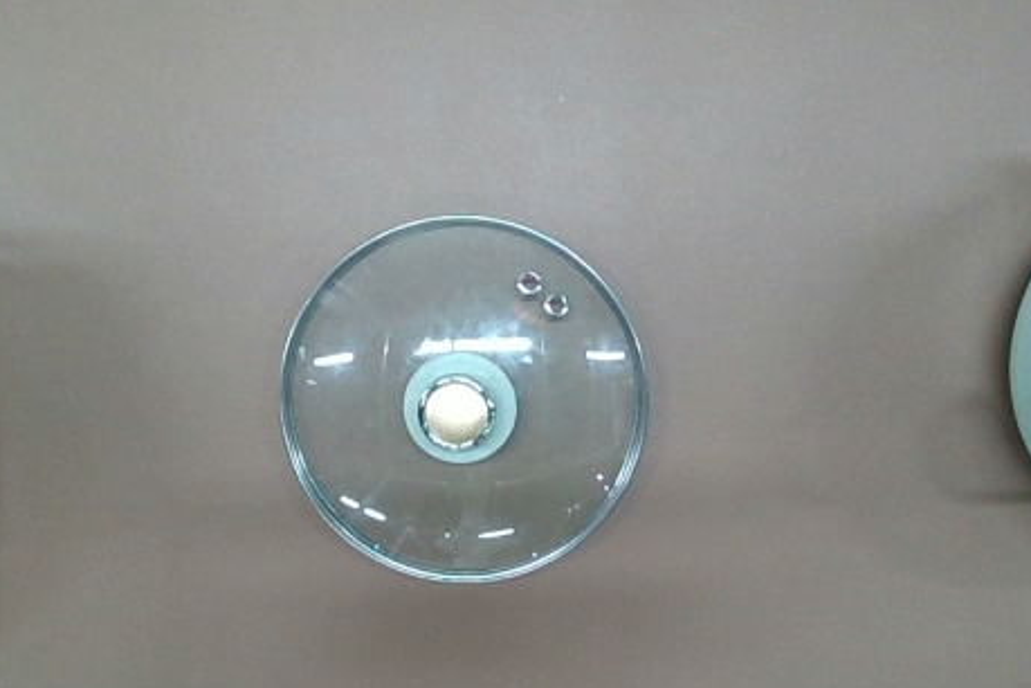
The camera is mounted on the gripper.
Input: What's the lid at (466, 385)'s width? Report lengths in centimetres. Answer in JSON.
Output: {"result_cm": 23.5}
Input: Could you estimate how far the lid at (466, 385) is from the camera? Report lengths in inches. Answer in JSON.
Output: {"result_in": 20.7}
